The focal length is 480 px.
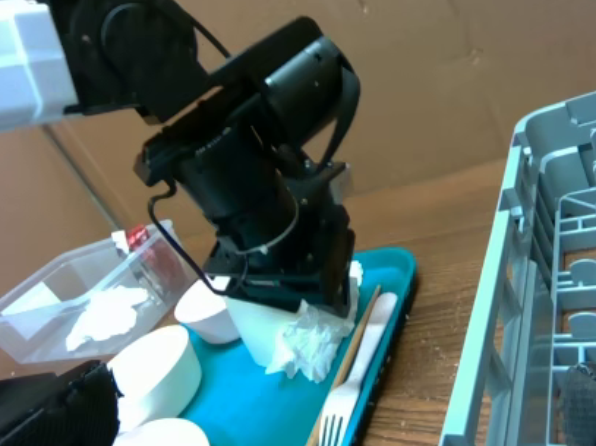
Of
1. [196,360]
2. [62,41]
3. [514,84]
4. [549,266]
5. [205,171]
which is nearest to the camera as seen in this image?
[62,41]

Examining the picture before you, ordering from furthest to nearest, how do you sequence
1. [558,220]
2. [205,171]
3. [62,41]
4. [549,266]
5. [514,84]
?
[514,84]
[558,220]
[549,266]
[205,171]
[62,41]

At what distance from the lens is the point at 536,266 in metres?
0.300

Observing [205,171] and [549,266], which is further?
[549,266]

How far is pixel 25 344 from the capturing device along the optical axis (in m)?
0.727

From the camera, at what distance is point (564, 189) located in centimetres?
40.1

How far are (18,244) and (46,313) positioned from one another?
387mm

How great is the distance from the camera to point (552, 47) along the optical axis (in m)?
0.491

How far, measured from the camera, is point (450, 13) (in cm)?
52.1

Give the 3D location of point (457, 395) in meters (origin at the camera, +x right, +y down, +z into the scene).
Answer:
(0.067, 0.072, 0.194)

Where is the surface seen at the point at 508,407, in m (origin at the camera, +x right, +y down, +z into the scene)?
(0.101, 0.089, 0.221)

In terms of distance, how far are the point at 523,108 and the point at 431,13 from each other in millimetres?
156

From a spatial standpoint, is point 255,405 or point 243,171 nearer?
point 243,171

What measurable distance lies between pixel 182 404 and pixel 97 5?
1.140 feet

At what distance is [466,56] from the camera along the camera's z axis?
538mm

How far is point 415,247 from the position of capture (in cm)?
50.8

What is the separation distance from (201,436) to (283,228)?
183 millimetres

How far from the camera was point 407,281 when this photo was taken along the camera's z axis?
0.429 metres

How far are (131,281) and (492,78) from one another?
515 millimetres

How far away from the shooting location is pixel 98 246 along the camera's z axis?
2.724 feet

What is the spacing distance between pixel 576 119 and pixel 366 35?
289 mm

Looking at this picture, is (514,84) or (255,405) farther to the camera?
(514,84)

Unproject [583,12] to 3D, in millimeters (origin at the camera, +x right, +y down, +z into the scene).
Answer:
(295, -218, 459)
